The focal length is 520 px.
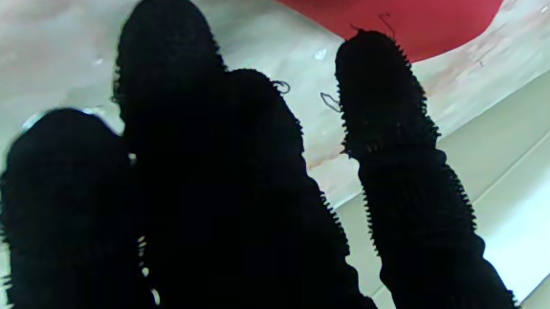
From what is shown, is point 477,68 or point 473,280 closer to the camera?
point 473,280

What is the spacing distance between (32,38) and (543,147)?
439 millimetres

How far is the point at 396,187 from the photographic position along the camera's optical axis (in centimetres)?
10.3

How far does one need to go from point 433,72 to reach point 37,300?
0.245m

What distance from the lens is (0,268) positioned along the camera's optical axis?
20.7 cm

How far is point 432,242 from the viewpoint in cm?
10.0

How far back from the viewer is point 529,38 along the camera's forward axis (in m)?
0.331

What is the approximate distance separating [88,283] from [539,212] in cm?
42.5

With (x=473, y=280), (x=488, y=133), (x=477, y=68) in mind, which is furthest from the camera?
(x=488, y=133)

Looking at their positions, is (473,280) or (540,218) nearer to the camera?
(473,280)

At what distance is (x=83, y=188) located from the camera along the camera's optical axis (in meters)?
0.081

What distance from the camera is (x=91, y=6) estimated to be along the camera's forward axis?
0.396ft

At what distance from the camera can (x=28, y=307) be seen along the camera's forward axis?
0.084 m

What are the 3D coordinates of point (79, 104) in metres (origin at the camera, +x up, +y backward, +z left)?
(0.014, -0.148, 0.052)

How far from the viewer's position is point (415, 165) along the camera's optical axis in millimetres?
103

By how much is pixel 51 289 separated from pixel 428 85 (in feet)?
0.838

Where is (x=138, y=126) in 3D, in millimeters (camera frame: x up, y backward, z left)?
(5, -92, 23)

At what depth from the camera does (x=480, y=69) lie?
331 millimetres

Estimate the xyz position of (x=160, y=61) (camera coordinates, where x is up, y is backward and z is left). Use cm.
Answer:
(1.6, -9.1, 1.9)

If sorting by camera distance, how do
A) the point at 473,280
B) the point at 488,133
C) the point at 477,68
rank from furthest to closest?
the point at 488,133 → the point at 477,68 → the point at 473,280

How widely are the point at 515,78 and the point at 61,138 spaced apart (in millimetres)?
402

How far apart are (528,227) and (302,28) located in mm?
336
